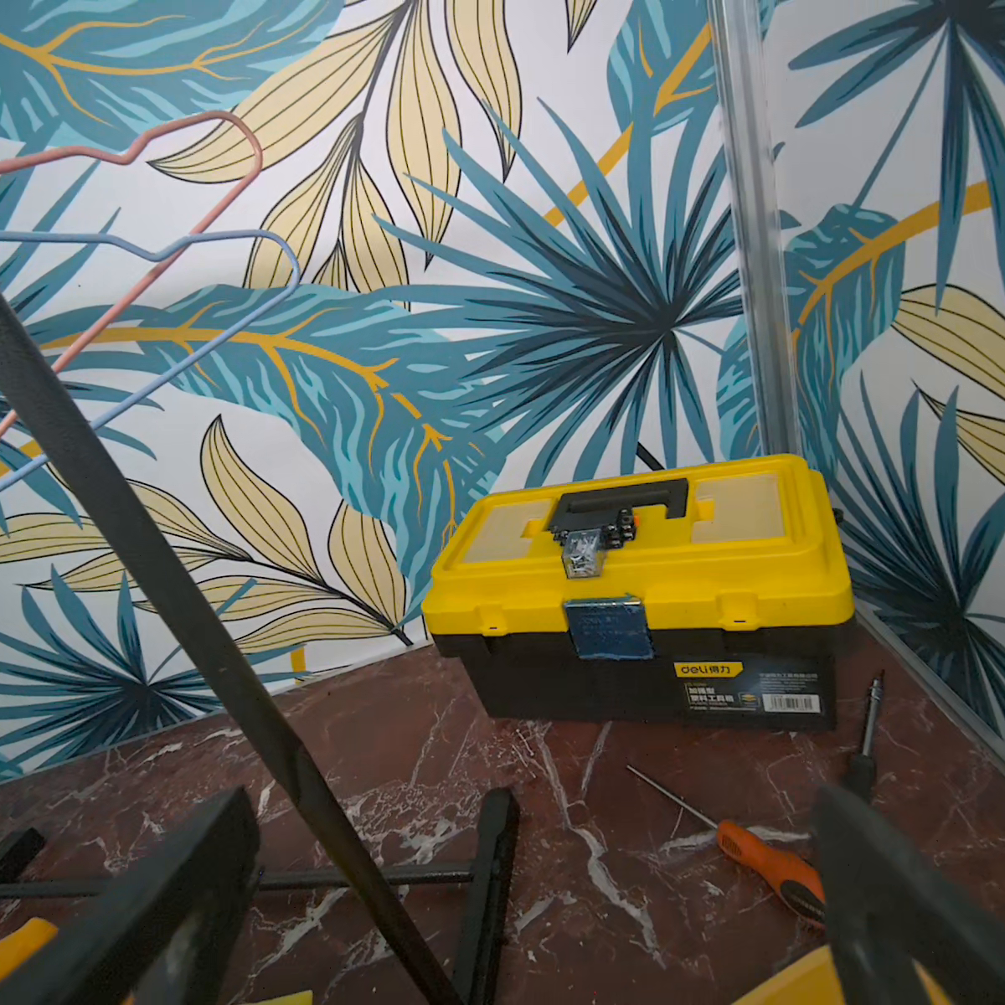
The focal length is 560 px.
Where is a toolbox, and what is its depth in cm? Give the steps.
Position in the image: (649, 598)
Endpoints: (433, 577), (851, 595)
Apparent span = √((851 − 433)² + (595 − 577)²) = 418 px
Actual span ≈ 33.5 cm
Depth = focal length × actual span ÷ apparent span = 560 × 33.5 ÷ 418 = 44.9 cm
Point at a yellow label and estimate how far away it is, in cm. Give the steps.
Position in the image: (682, 667)
Endpoints: (675, 670), (742, 670)
Apparent span = 742 − 675 = 67 px
Actual span ≈ 5.3 cm
Depth = focal length × actual span ÷ apparent span = 560 × 5.3 ÷ 67 = 44.3 cm
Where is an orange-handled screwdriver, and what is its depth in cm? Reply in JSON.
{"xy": [788, 873], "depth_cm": 37.4}
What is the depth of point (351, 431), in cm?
66.9
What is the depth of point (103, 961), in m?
0.063
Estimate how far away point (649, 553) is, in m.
0.450
